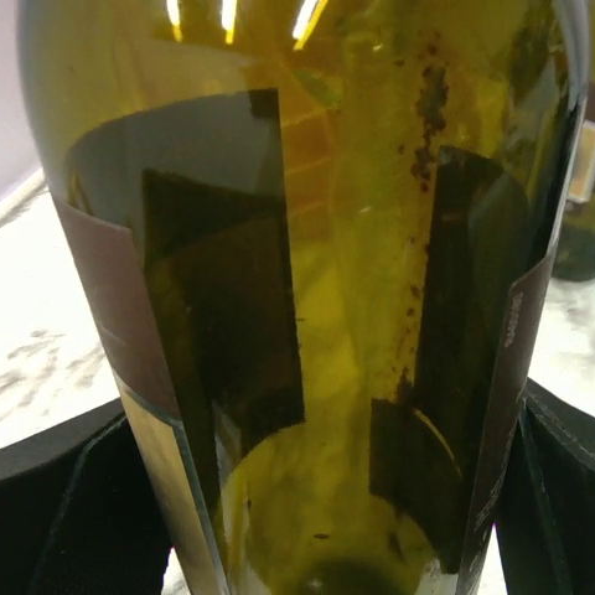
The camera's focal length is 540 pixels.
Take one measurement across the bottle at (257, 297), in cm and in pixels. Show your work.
Actual size ≈ 6.0 cm
Endpoints: (87, 297), (543, 297)
Apparent size = 543 - 87 = 456 px
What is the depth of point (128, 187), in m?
0.057
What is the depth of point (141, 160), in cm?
5.5
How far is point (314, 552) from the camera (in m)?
0.078
